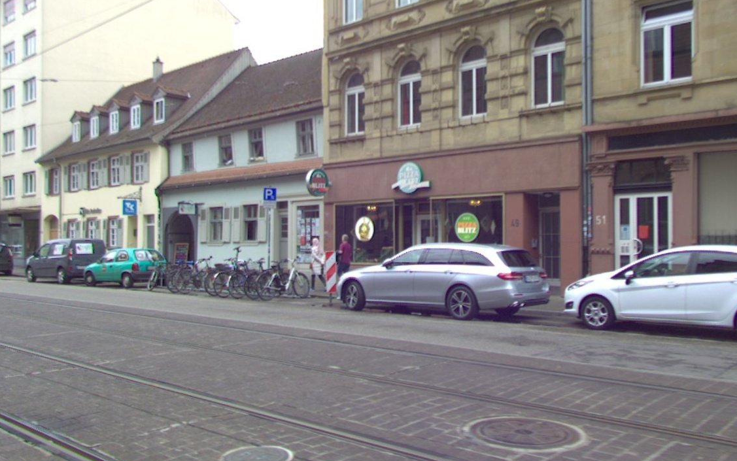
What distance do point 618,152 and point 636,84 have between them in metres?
1.64

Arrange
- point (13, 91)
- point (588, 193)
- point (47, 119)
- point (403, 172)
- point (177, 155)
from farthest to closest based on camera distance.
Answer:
point (13, 91) → point (47, 119) → point (177, 155) → point (403, 172) → point (588, 193)

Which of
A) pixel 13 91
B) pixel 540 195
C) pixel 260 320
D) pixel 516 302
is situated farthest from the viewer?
pixel 13 91

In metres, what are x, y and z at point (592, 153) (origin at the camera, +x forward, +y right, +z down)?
(16.17, 5.54, -1.85)

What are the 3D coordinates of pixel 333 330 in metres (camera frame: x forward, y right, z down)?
(11.24, -0.61, 1.67)

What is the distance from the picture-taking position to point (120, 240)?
32108mm

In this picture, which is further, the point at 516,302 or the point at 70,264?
the point at 70,264

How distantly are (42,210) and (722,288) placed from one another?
37765mm

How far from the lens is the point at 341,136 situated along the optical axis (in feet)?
73.0

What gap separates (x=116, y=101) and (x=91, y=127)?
4.22m

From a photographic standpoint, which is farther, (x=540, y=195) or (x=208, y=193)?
(x=208, y=193)

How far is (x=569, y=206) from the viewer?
16.4 meters

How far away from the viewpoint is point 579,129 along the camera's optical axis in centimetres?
1650

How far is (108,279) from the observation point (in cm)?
2350

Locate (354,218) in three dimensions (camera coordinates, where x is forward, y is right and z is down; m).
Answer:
(22.63, -0.50, -0.39)

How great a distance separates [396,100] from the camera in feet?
68.1

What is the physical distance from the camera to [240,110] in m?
28.2

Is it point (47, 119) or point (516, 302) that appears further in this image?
point (47, 119)

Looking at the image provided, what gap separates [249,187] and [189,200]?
417 cm

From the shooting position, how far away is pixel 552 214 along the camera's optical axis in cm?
1867

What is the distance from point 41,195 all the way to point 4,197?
21.0 ft

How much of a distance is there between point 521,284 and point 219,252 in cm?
1715

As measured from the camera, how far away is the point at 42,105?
38849mm
